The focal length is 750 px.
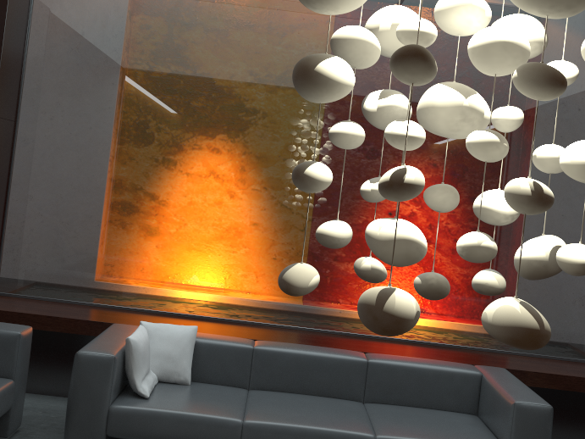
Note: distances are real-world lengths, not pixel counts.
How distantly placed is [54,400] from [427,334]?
113 inches

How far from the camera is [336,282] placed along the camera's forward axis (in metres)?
6.04

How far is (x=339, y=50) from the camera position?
1558 mm

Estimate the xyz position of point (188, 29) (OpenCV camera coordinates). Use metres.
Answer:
(-0.84, -1.53, 5.95)

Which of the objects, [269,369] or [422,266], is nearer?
[269,369]

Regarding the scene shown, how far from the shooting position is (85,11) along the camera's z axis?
19.5 ft

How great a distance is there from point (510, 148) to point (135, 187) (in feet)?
9.93

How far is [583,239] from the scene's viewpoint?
19.9 ft

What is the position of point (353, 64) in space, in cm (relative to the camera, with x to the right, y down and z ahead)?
(13, -33, 157)

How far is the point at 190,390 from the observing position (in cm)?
472

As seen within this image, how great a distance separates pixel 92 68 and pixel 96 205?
3.60ft

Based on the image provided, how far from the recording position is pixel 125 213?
6002 mm

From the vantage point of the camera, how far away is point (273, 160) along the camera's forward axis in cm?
600

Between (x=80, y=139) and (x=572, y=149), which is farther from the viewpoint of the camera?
(x=80, y=139)

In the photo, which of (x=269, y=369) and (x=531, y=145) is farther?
(x=531, y=145)

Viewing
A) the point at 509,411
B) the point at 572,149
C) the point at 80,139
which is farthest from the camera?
the point at 80,139

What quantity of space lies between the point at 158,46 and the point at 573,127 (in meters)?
3.40

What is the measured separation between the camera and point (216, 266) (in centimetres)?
602

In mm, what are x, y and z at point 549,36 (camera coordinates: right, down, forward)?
(2076, -1478, 5988)

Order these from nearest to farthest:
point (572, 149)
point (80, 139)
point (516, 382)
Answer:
point (572, 149)
point (516, 382)
point (80, 139)

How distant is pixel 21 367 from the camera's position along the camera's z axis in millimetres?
4614

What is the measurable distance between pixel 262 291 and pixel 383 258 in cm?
464

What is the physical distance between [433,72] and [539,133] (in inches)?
202
